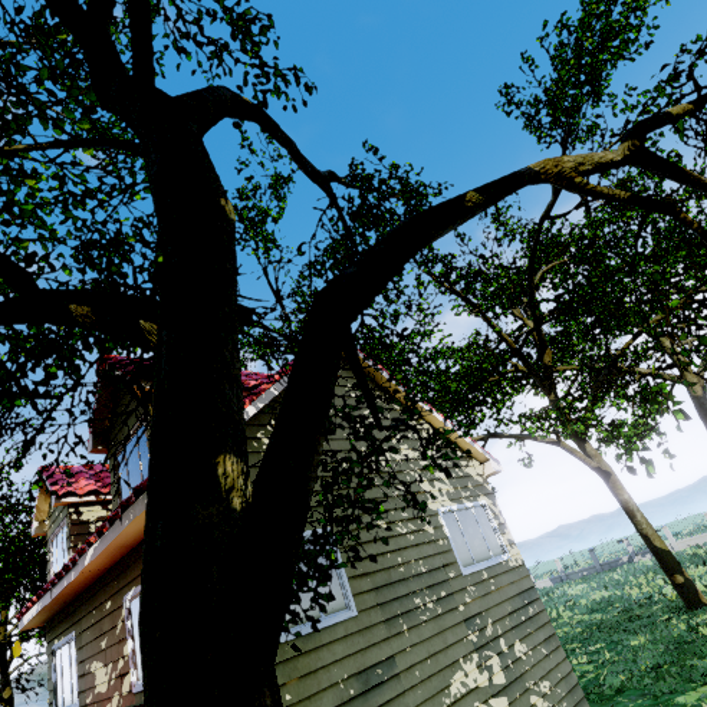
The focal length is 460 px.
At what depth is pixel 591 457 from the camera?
21444mm

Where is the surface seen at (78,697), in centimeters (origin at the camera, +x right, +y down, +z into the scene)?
(-529, 664, 818)

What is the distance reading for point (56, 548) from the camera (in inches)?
412

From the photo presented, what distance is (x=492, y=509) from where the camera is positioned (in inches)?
429

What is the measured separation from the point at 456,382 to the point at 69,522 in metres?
19.8

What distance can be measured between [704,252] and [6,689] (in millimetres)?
47848

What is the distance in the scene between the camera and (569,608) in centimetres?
2673

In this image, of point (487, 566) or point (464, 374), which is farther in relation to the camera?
point (464, 374)

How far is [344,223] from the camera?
7186mm

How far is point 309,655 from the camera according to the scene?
5967 mm

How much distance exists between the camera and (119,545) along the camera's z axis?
6696 mm

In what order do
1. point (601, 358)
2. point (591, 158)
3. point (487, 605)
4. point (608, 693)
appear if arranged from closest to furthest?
point (591, 158) < point (487, 605) < point (608, 693) < point (601, 358)

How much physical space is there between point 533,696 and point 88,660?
27.7 ft

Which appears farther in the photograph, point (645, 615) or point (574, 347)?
point (574, 347)

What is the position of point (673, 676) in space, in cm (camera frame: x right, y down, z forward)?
(864, 875, 1179)

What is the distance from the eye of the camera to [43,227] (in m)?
7.67

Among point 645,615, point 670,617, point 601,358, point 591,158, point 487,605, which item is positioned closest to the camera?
point 591,158

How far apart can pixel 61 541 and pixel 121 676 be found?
470 centimetres

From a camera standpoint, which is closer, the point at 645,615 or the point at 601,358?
the point at 645,615

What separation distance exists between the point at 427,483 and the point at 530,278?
1514 centimetres

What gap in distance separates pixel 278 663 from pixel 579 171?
635 centimetres

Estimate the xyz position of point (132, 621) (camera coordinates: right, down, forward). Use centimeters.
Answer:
(-350, 428, 688)

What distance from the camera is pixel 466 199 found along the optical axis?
2.94 meters
